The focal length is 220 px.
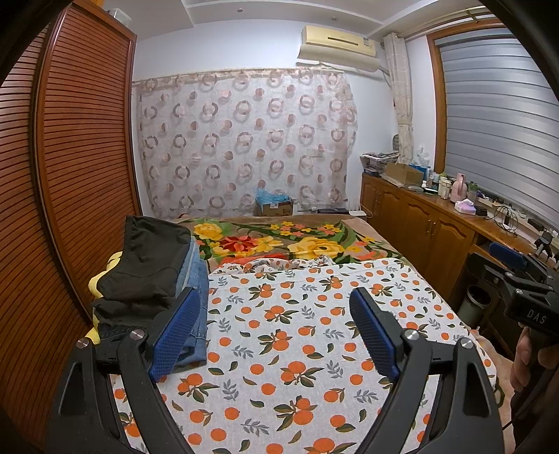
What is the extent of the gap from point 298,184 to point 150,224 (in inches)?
74.76

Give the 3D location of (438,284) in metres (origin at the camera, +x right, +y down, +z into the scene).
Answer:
(1.179, 0.347, 1.192)

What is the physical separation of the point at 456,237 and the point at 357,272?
1.114m

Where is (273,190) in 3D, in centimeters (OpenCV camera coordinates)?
(-0.8, -45.7, 213.8)

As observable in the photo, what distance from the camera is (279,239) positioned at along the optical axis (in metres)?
1.285

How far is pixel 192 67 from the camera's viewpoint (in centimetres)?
153.0

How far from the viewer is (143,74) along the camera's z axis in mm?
1439

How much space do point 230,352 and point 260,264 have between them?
617 mm

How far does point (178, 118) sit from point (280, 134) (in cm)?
101.0

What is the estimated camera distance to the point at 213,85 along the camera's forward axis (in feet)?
5.378

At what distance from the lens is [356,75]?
1.705 meters

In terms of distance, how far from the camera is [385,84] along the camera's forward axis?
1752mm

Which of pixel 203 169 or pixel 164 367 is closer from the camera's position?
pixel 164 367

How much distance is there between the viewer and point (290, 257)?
43.07 inches

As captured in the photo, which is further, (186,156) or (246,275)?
(186,156)

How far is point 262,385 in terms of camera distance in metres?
0.258

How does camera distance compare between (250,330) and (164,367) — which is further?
(250,330)
